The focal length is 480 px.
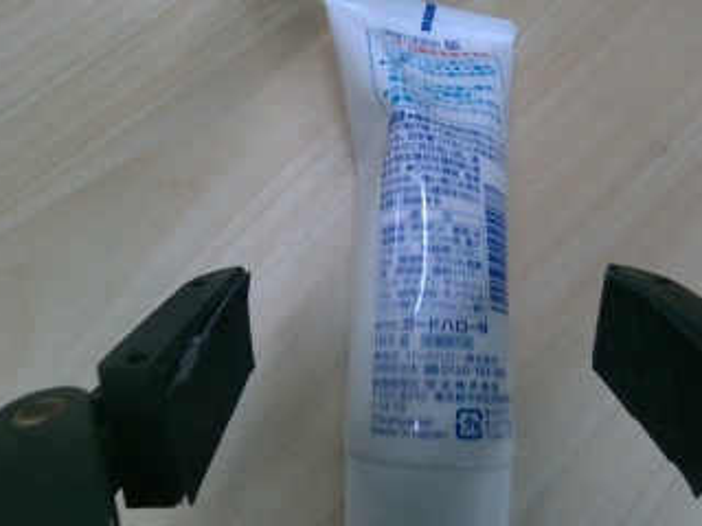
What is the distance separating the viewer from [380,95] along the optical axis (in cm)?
12.3

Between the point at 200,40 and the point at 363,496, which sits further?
the point at 200,40

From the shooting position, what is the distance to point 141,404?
0.211 feet

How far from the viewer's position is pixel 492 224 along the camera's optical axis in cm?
11.4

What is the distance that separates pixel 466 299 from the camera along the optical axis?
0.340 feet

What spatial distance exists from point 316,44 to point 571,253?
0.346ft

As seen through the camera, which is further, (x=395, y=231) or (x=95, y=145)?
(x=95, y=145)

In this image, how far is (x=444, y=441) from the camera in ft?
0.31

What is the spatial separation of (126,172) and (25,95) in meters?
0.04

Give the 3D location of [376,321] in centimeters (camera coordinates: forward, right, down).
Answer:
(10.7, 0.6, 1.3)

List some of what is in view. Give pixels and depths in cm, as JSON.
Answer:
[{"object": "tube", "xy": [433, 272], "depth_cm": 10.4}]

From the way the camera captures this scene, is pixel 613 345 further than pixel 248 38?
No

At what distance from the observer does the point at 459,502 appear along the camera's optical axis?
0.308 feet

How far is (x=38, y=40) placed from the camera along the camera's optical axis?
152 millimetres

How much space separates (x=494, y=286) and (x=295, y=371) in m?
0.06

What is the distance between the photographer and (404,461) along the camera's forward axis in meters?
0.10

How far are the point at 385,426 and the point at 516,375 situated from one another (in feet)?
0.19

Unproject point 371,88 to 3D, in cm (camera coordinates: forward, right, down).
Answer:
(12.6, 0.6, -4.6)
